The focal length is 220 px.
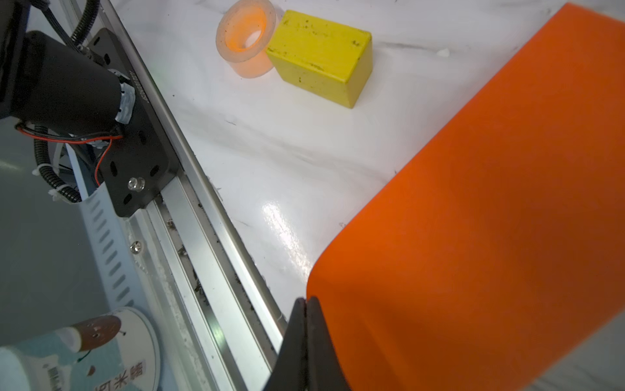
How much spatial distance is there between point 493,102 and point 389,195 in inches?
2.62

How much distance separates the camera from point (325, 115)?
15.0 centimetres

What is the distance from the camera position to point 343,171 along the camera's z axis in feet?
0.460

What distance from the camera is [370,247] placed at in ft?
0.392

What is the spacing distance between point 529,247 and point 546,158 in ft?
0.126

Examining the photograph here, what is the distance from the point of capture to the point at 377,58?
144 millimetres

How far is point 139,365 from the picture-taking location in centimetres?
14.5

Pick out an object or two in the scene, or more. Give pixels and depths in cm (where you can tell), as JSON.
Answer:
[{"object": "yellow wooden block", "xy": [321, 54], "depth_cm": 12.5}, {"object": "orange tape ring", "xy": [245, 37]}]

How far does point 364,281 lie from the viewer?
0.118m

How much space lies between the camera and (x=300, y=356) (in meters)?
0.063

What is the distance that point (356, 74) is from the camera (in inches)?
4.89

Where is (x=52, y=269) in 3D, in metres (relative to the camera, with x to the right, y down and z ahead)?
(-0.247, 0.078, 0.213)

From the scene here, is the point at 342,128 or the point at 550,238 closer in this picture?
the point at 550,238

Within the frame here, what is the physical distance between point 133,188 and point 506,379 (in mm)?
254

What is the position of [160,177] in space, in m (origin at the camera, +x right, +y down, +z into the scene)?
(-0.116, -0.006, 0.176)

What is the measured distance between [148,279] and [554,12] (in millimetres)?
307

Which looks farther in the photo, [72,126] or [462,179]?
[72,126]

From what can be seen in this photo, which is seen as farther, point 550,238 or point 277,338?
point 277,338
